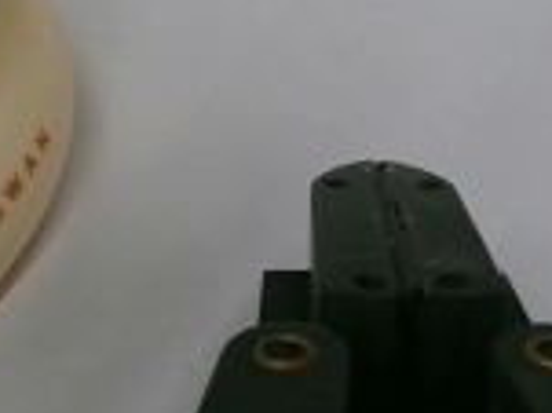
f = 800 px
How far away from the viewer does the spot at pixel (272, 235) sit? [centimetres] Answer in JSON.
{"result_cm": 13.8}
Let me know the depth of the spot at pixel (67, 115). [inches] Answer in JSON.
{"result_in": 5.6}
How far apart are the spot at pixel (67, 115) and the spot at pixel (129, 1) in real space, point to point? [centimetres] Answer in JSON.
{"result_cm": 4.4}
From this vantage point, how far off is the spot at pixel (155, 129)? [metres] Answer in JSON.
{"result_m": 0.154}
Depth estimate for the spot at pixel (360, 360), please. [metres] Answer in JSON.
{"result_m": 0.079}
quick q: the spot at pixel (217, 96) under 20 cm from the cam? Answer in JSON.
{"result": true}
